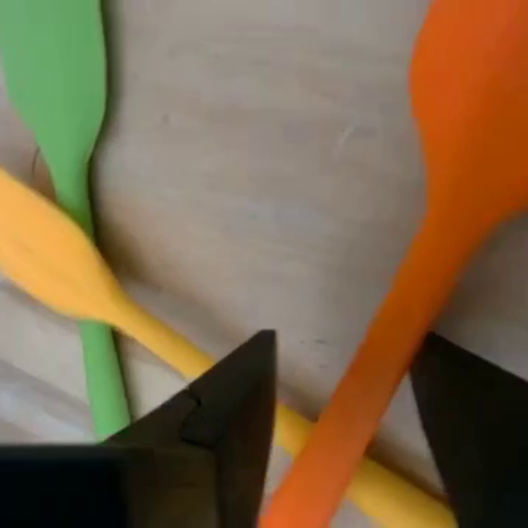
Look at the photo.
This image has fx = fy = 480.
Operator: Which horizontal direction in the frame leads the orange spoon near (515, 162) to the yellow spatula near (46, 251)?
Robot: Left.
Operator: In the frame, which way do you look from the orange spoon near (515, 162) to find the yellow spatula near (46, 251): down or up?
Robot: Down.
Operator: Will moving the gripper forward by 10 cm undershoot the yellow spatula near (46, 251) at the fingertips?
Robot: No.
